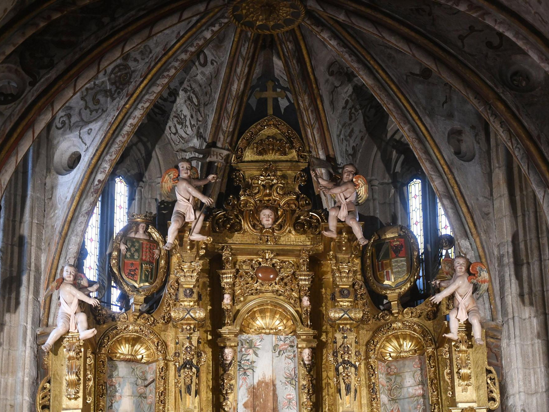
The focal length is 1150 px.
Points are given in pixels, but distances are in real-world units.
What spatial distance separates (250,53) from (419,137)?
3.32m

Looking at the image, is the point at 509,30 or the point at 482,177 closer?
the point at 509,30

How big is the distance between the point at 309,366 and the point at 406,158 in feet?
15.8

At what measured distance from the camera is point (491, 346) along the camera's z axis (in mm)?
18542

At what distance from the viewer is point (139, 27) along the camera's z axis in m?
18.3

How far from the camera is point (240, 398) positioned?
1907 centimetres

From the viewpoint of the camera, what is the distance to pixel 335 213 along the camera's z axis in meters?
19.5

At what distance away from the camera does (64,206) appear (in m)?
19.3

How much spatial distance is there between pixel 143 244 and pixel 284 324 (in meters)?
2.77

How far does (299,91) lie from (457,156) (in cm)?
303

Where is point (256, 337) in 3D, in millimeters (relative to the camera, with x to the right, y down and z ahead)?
(-309, 2227, 19467)

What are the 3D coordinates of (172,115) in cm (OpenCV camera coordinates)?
(-188, -167, 2121)

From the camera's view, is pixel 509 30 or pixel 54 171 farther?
pixel 54 171

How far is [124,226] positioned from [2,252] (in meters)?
2.21

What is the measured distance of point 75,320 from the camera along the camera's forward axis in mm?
18196

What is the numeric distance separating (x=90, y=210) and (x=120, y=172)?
6.87 ft

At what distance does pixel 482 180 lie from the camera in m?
19.5

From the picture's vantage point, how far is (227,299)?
19338mm

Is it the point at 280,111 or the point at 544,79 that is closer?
the point at 544,79

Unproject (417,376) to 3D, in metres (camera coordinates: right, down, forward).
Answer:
(2.39, 2.86, 19.22)

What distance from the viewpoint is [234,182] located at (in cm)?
2051
